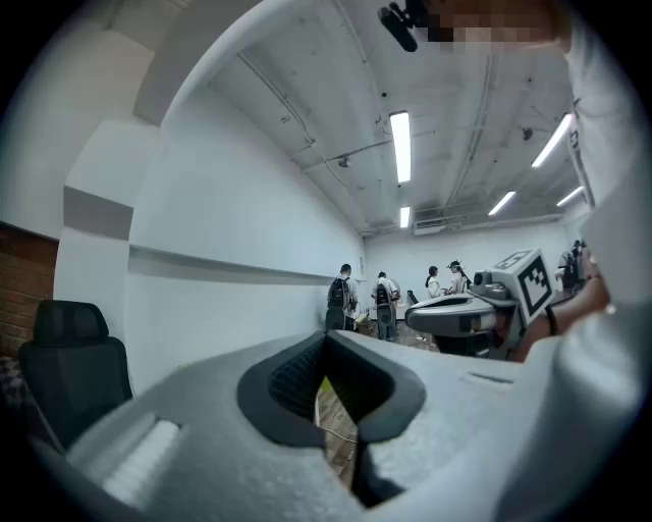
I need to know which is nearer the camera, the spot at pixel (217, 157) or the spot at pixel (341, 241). the spot at pixel (217, 157)
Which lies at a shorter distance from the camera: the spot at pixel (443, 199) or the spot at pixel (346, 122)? the spot at pixel (346, 122)
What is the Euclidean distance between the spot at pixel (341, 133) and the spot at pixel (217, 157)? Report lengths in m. 1.61 m
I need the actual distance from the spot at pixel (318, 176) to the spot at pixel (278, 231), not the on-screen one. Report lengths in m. 1.42 m
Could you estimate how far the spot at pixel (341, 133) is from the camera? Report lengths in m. 1.74 m
